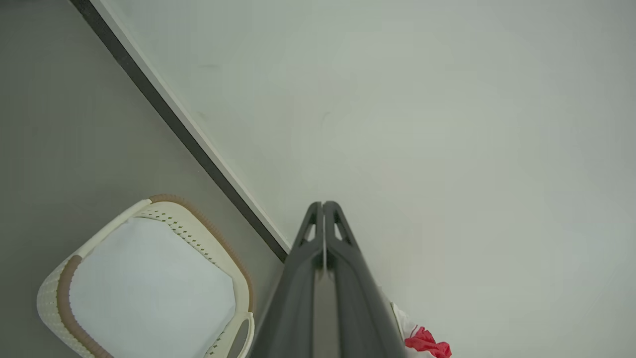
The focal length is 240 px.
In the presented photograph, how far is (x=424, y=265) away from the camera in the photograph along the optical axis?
80.6cm

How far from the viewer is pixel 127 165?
19.56 inches

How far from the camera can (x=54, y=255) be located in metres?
0.350

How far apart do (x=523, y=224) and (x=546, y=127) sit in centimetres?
29.0

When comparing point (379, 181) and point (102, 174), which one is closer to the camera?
point (102, 174)

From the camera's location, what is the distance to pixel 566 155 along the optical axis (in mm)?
534

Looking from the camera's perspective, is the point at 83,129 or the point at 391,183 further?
the point at 391,183

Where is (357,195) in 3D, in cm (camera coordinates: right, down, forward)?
(10.9, 1.8, 67.7)

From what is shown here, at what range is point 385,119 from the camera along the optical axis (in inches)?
21.53

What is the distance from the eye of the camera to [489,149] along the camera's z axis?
555mm

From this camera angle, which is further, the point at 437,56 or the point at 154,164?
the point at 154,164

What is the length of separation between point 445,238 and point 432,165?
0.872 ft

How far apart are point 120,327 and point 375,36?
25.57 inches

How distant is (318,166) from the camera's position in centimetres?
63.9

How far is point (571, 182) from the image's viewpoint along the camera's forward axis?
22.38 inches

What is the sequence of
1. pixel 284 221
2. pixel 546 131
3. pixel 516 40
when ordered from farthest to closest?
pixel 284 221 → pixel 546 131 → pixel 516 40

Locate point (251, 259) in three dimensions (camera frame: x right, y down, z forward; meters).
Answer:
(-0.207, 0.217, 0.747)

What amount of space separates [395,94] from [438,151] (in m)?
0.177

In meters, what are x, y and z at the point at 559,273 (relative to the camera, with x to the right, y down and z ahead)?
(0.778, 0.274, 0.748)

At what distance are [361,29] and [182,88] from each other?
41.9cm

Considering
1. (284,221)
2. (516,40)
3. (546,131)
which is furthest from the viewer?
(284,221)

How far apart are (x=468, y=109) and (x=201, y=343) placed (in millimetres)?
706

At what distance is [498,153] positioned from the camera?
0.558 meters
